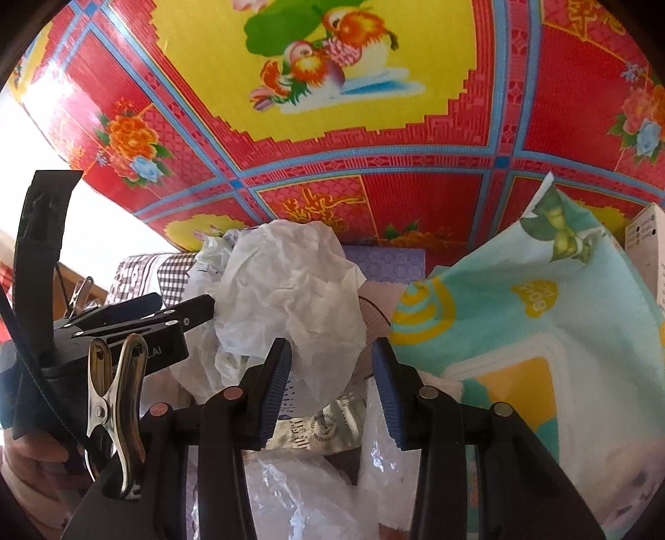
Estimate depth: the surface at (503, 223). 12.0 centimeters
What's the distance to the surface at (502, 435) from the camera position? 5.3 centimeters
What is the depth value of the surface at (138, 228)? 19.9 centimeters
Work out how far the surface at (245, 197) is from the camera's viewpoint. 13.6 centimeters
